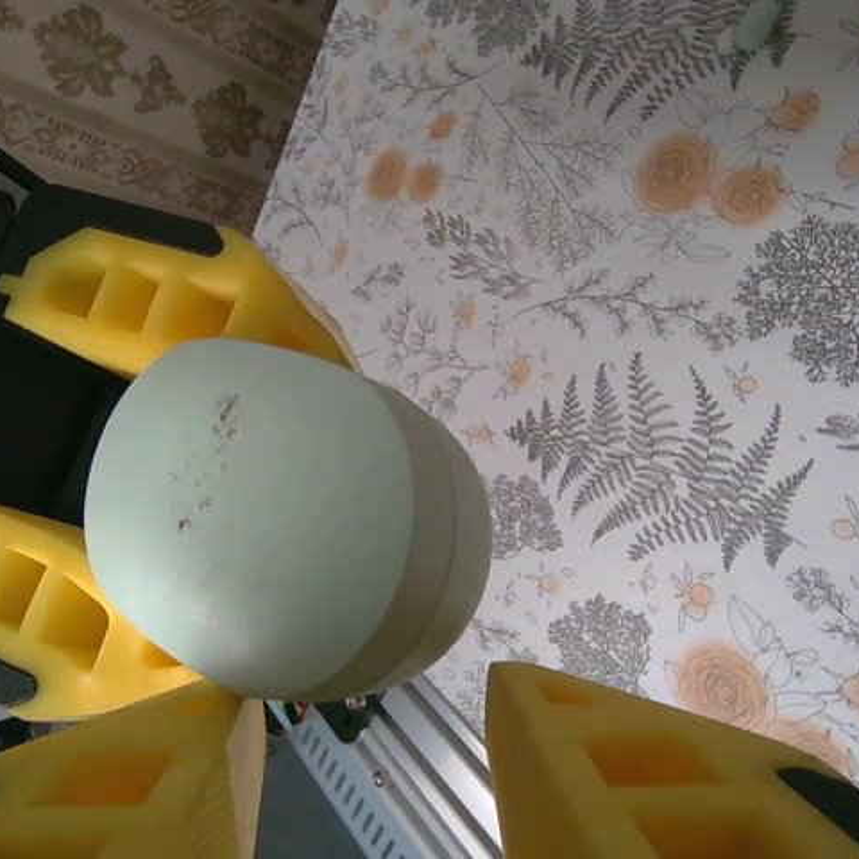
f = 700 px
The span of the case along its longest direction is 6 cm.
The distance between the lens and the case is 7 cm.
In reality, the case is 4 cm wide.
